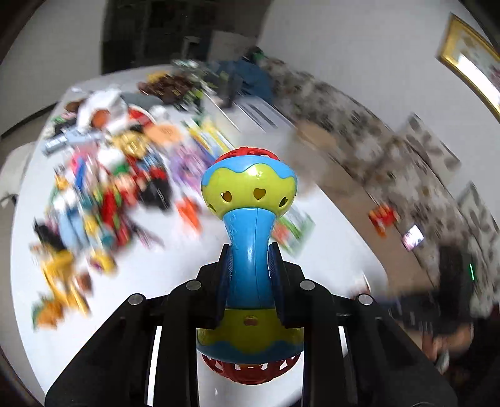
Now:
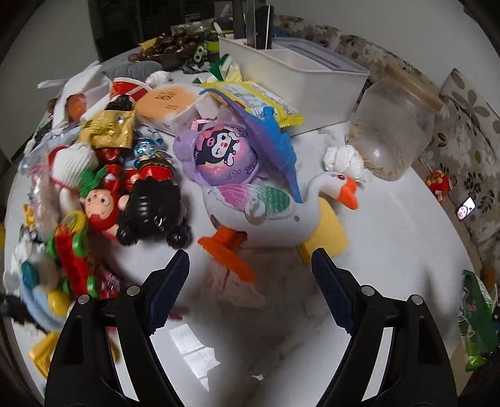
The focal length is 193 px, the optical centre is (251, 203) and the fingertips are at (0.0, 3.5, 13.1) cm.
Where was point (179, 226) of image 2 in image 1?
[169, 202]
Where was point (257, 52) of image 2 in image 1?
[222, 113]
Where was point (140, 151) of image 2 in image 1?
[148, 160]
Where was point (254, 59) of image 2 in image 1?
[220, 117]
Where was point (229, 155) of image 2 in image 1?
[197, 171]
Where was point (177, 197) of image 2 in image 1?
[169, 188]
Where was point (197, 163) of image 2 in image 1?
[180, 173]
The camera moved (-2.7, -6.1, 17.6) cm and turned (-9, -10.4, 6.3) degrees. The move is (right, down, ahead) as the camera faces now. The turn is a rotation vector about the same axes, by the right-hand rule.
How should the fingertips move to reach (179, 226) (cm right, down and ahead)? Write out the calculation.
In image 1: (169, 202)
Lens distortion: small
Corrected for the turn = (169, 202) rotated by (9, 10.4, -6.3) degrees = (206, 179)
Parallax in y = 179 - 226 = -47 px
Pixels from centre = 179 - 203 = -24 px
Depth = (focal length * move down - pixels from centre * move ahead) / parallax = (193 * (-6.1) - (-24) * 17.6) / (-47) = (-1177.3 - (-422.4)) / (-47) = -754.9 / (-47) = 16.1 cm
Right of the camera ~ -6.4 cm
Down from the camera ~ 2.1 cm
Offset = (right, down, depth) - fingertips = (-6.4, 2.1, 16.1) - (0.0, 3.5, 13.1) = (-6.4, -1.4, 3.0) cm
Between the fingers? no
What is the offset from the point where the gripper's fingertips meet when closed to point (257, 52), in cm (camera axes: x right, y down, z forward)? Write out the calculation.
In image 1: (222, 113)
Lens distortion: too large to triangulate
Depth ~ 19.4 cm
Right of the camera ~ 0.8 cm
Down from the camera ~ -19.7 cm
Offset = (right, down, depth) - fingertips = (0.8, -19.7, 19.4) - (0.0, 3.5, 13.1) = (0.8, -23.2, 6.3) cm
Between the fingers? no
